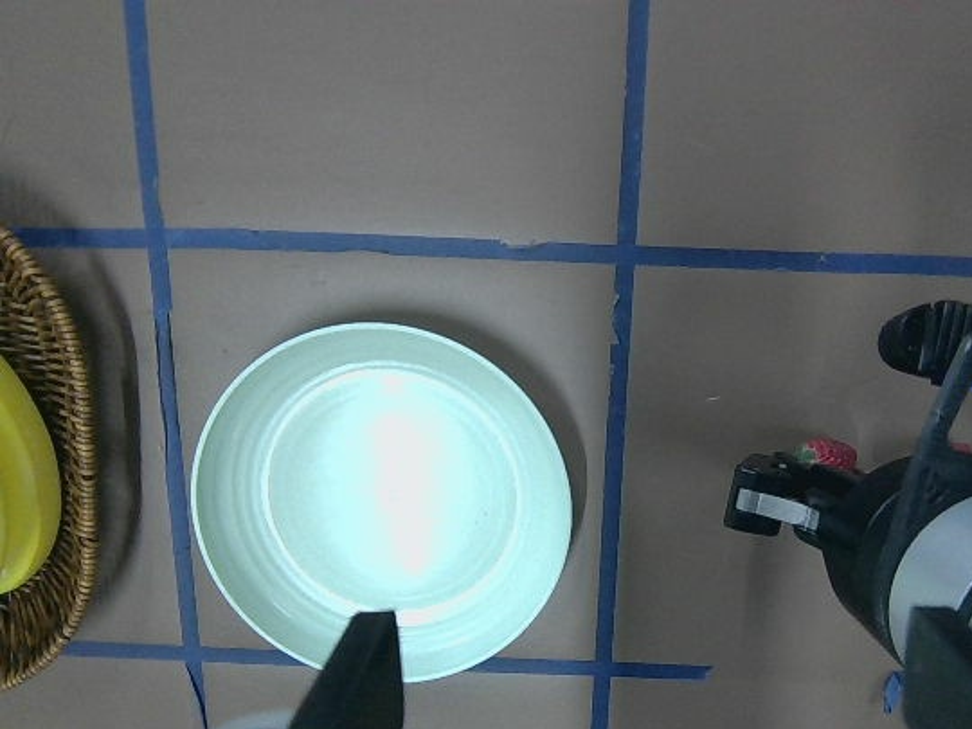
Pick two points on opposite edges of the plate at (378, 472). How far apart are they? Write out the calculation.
Physical size ≈ 19.6 cm
Opposite edges: (192, 471), (570, 528)
Apparent size = √((570 - 192)² + (528 - 471)²) = 382 px
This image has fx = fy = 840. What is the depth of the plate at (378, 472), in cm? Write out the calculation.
Distance = focal length × physical size / apparent size = 840 × 19.6 / 382 = 43.1 cm
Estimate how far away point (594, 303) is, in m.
0.434
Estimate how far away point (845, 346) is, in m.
0.439
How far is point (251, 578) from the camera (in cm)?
45.7
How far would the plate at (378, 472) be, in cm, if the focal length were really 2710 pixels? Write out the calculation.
Distance = focal length × physical size / apparent size = 2710 × 19.6 / 382 = 139.0 cm
